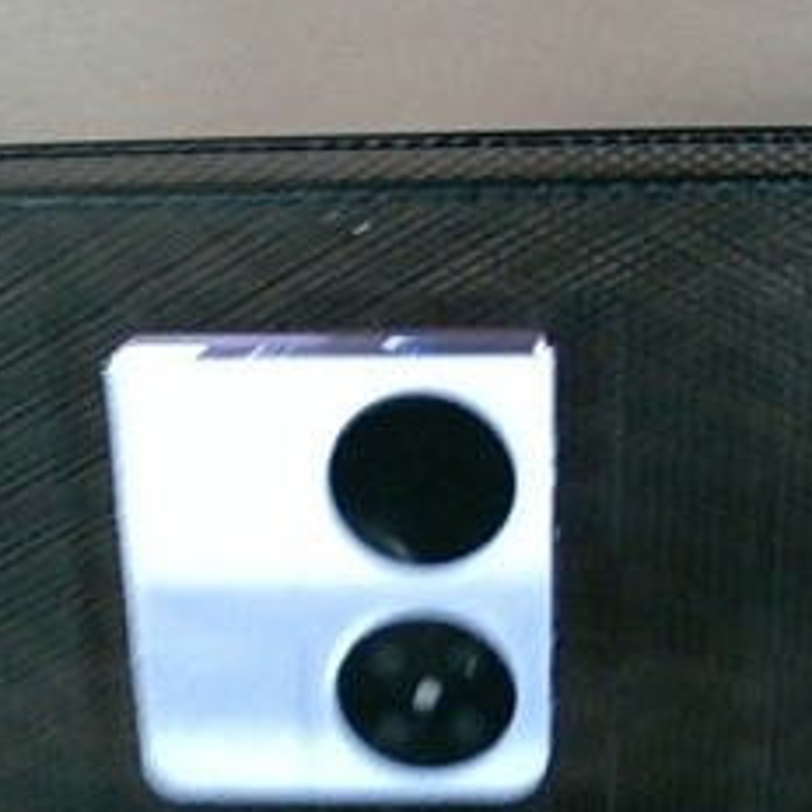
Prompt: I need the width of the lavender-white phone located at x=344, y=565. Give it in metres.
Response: 0.074 m.

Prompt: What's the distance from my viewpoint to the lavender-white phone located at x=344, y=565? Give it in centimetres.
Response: 23.1 cm.

